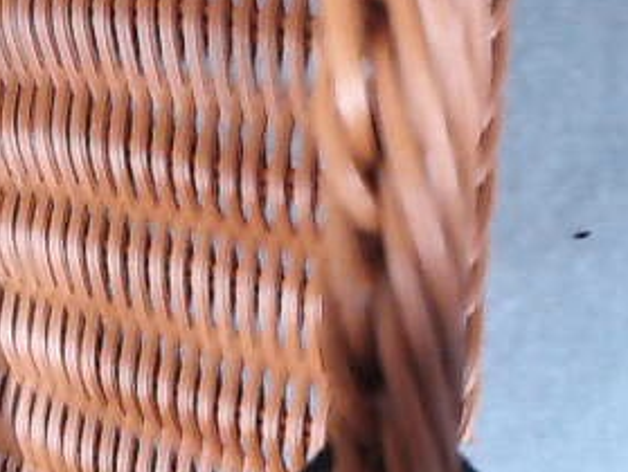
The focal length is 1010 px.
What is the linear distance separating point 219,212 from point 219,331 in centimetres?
2.3

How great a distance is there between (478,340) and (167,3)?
16.0 cm

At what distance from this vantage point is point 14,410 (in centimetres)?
23.1

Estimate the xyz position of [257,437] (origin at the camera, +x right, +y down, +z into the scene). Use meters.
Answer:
(-0.010, 0.038, 0.189)

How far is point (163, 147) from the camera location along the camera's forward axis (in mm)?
198

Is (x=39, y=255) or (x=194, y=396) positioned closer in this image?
(x=194, y=396)

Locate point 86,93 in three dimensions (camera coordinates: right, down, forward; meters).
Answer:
(-0.045, -0.028, 0.209)

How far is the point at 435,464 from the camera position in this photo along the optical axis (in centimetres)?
9.9

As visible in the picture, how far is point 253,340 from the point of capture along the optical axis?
0.619 feet

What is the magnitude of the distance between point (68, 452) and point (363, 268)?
144 millimetres

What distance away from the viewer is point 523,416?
0.335 m

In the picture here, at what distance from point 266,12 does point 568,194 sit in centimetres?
17.6

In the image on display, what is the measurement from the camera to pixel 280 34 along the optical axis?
0.592 feet

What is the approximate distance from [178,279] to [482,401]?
6.69 inches

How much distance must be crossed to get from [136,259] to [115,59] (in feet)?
0.129

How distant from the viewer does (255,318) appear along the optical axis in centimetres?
18.8

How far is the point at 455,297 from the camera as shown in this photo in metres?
0.096

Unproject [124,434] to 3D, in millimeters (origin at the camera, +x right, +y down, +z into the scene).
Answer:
(-39, 41, 211)

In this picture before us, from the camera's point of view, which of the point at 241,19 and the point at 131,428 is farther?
the point at 131,428

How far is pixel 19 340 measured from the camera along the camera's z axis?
0.748 feet

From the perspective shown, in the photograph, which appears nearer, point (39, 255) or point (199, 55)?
point (199, 55)
